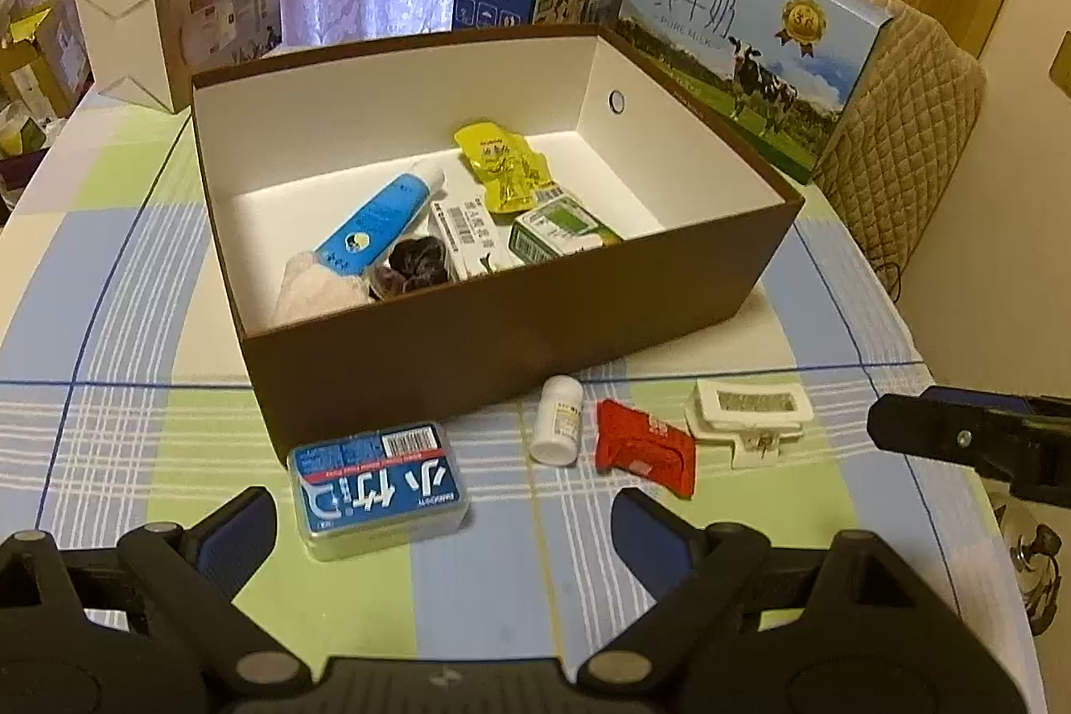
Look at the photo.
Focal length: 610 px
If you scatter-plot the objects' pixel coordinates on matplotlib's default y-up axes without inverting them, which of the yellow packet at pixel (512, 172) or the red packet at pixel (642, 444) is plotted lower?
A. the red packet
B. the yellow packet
B.
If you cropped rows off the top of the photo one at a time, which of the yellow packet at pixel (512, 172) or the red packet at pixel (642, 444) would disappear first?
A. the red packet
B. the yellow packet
B.
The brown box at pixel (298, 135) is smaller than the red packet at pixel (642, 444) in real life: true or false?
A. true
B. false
B.
